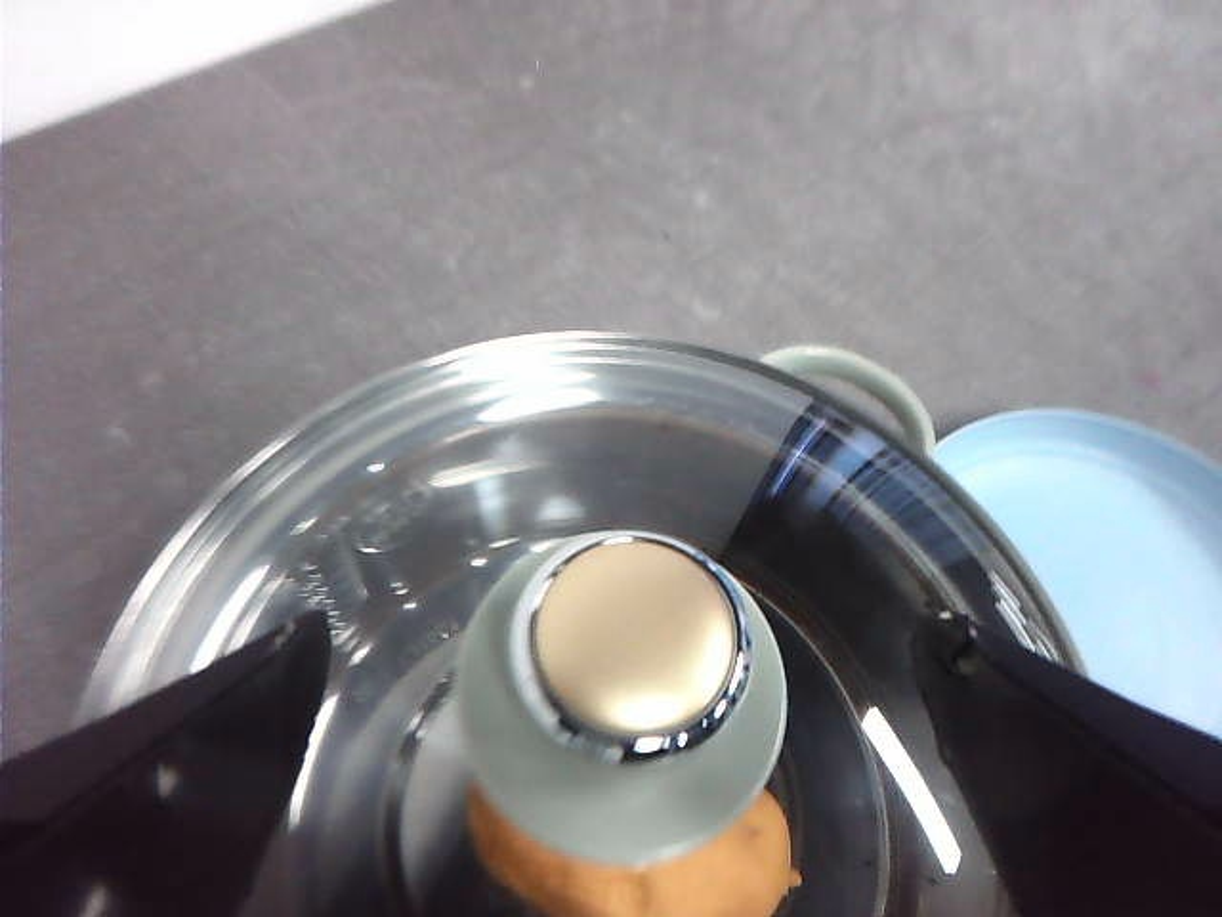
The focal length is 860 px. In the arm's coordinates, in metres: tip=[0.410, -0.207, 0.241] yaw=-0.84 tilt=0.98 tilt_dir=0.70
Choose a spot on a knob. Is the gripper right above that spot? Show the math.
Knob: pixel (629, 690)
Going straight down, the gripper lands at: (617, 711)
Offset right in the picture: about 0.002 m
Offset up in the picture: about 0.004 m
Picture right, in the arm's axes = (cos(yaw), sin(yaw)) = (cos(-0.84), sin(-0.84)) = (0.667, -0.745)
Picture up, in the arm's axes = (-sin(yaw), cos(yaw)) = (0.745, 0.667)
Move = offset right * picture right + offset up * picture up = 0.002 * (0.667, -0.745) + 0.004 * (0.745, 0.667) = (0.004, 0.001) m
Target = tip + move = (0.410, -0.207) + (0.004, 0.001) = (0.414, -0.206) m
Length of the move = sqrt(0.004^2 + 0.001^2) = 0.004 m
Lined up (within 0.02 m)? 0.004 < 0.02, so yes
